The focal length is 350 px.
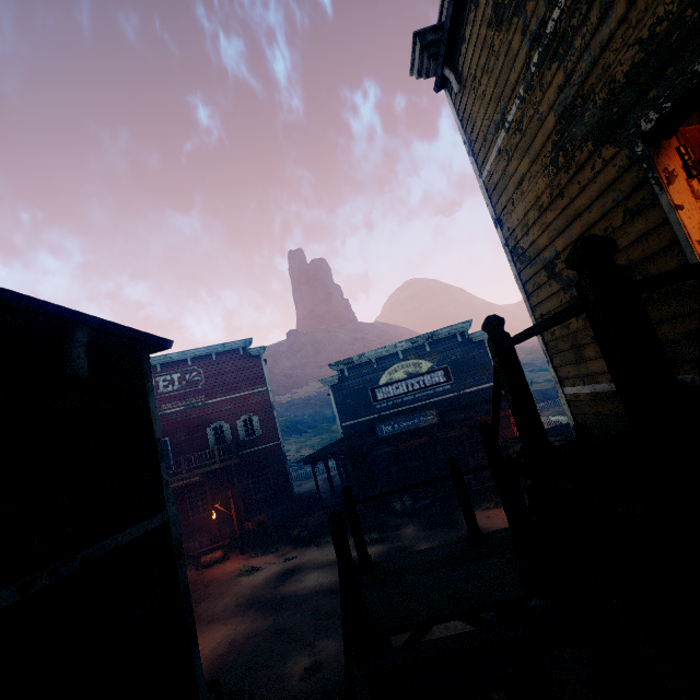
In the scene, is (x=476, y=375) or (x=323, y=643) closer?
(x=323, y=643)

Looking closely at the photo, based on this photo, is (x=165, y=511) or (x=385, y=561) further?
(x=385, y=561)

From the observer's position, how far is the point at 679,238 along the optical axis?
2967 mm

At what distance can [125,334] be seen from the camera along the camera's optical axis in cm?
387

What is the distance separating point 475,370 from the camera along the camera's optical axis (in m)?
20.4

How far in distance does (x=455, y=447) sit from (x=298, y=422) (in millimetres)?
43068

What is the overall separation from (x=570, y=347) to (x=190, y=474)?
2101 cm

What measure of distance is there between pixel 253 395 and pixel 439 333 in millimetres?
13878

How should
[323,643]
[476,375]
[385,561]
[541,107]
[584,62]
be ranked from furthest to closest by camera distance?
1. [476,375]
2. [323,643]
3. [385,561]
4. [541,107]
5. [584,62]

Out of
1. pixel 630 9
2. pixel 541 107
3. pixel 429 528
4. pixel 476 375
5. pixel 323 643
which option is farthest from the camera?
pixel 476 375

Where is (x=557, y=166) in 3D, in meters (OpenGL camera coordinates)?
(2.58, 2.28, -4.36)

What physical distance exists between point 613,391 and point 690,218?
2376 mm

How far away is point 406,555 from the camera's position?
16.9ft

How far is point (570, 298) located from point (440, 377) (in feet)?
53.6

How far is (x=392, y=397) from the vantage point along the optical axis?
21453mm

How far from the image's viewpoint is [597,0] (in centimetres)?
322

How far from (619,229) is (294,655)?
11530mm

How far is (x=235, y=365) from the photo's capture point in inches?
1011

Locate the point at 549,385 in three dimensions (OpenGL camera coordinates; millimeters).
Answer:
(26698, -4754, -46812)

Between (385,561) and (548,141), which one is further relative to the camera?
(385,561)

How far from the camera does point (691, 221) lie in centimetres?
290

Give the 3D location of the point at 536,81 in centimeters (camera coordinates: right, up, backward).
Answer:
(229, 330, -430)

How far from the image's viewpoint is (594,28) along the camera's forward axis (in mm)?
3320
